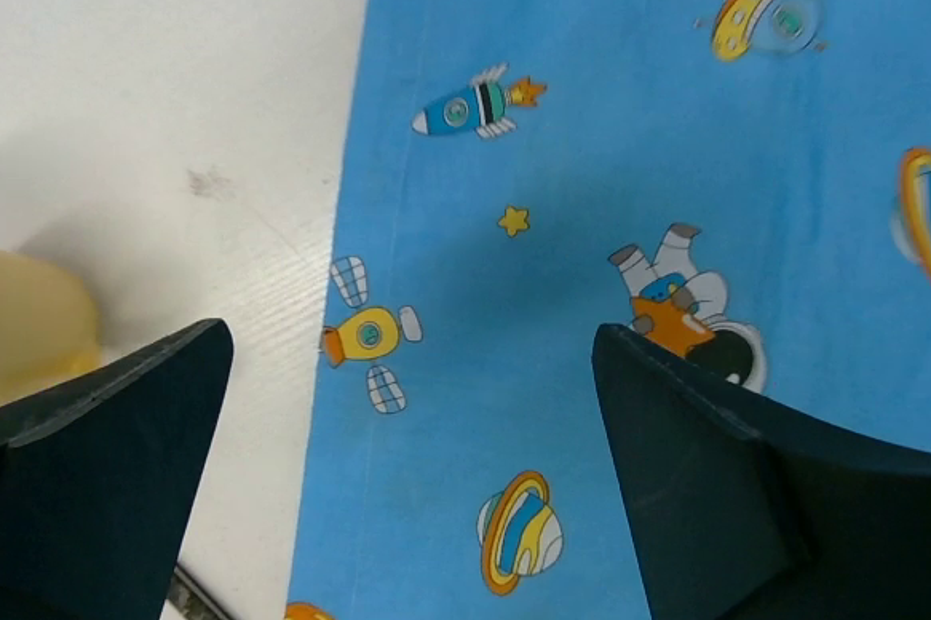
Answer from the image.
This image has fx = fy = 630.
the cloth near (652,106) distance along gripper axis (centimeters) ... 12.1
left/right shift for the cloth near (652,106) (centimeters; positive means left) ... -9.0
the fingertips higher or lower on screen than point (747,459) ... higher
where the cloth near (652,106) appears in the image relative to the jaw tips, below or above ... above
